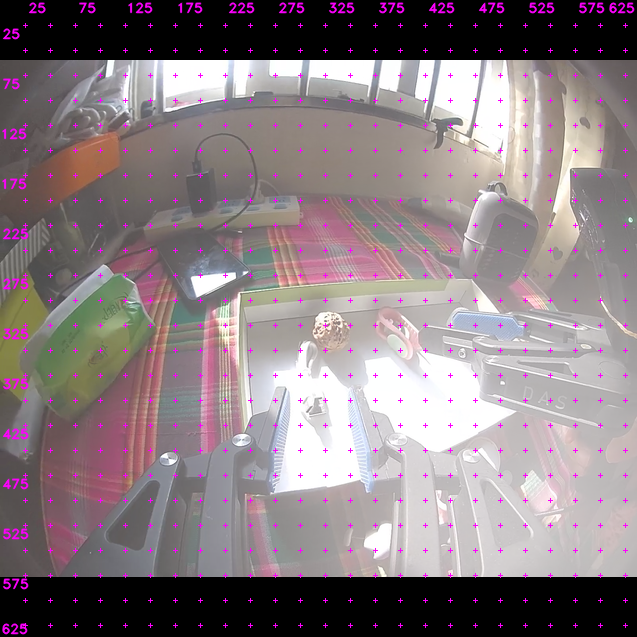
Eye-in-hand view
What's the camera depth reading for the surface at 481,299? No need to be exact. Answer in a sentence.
The surface at 481,299 sits 22 centimeters from the camera.
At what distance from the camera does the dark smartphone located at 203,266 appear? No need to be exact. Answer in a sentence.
The range from the camera to the dark smartphone located at 203,266 is 25 centimeters.
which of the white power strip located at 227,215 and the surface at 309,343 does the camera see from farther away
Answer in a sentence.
Between the white power strip located at 227,215 and the surface at 309,343, the one lying at greater depth is the white power strip located at 227,215.
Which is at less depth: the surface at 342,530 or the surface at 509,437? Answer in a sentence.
Weighing the surface at 342,530 against the surface at 509,437 for camera distance, the nearer is the surface at 342,530.
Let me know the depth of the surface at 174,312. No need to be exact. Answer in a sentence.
From the viewpoint of this photo, the surface at 174,312 is 21 centimeters away.
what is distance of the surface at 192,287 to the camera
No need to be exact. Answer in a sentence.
Looking through the camera, the surface at 192,287 is about 23 centimeters away.
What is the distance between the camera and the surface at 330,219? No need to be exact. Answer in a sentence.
From the viewpoint of this photo, the surface at 330,219 is 38 centimeters away.
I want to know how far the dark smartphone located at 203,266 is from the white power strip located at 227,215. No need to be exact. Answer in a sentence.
distance from the dark smartphone located at 203,266 to the white power strip located at 227,215 is roughly 12 centimeters
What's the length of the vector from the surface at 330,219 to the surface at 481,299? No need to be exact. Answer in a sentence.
In the real scene, the surface at 330,219 and the surface at 481,299 are separated by 27 centimeters, point to point.
